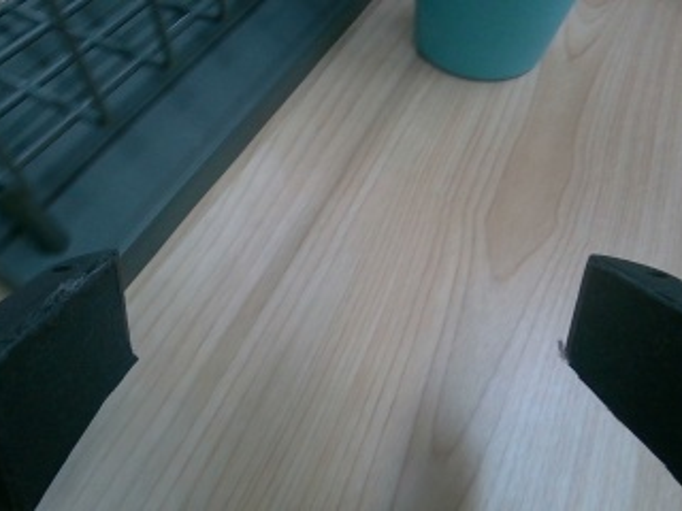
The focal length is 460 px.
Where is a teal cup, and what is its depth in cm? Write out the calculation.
Location: (482, 37)
Endpoints: (416, 40), (550, 40)
Size in the image = 550 - 416 = 134 px
Real size: about 5.4 cm
Depth = focal length * real size / size in the image = 460 * 5.4 / 134 = 18.5 cm
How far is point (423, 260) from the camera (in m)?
0.155
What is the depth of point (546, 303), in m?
0.145
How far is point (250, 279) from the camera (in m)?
0.152
